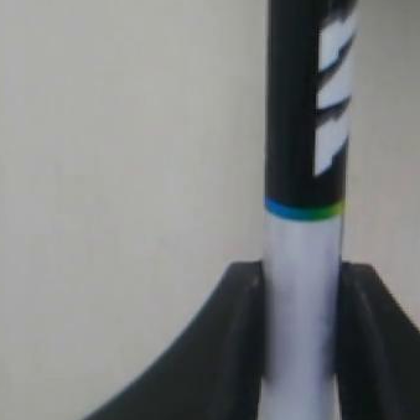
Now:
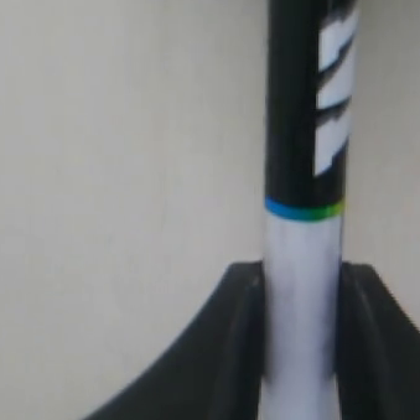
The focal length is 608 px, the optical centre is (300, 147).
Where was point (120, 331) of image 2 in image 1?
[188, 212]
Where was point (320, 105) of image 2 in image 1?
moved
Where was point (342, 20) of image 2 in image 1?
moved
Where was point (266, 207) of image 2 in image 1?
moved
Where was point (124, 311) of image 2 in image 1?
[194, 189]
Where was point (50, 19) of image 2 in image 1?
out of view
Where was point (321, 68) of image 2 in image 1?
moved
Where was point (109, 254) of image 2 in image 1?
[185, 126]
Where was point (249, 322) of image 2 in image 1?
on the gripper
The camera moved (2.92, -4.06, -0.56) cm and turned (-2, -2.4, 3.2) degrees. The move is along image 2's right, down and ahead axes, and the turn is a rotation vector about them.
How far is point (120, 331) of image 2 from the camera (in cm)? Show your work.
Same point in image 1: (188, 212)
Lens distortion: small
Without the rotation = (188, 212) rotated by (2, 2.4, -3.2) degrees = (218, 196)
Parallax in y = 196 - 331 = -135 px
Pixels from centre = 196 - 147 = 49 px
Depth = (focal length * move down - pixels from centre * move ahead) / parallax = (608 * (-4.06) - 49 * (-0.56)) / (-135) = (-2468.48 - (-27.44)) / (-135) = -2441.04 / (-135) = 18.1 cm
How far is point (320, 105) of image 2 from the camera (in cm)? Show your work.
Same point in image 1: it moved, so can't triangulate
Depth by eye ≈ 9.4 cm
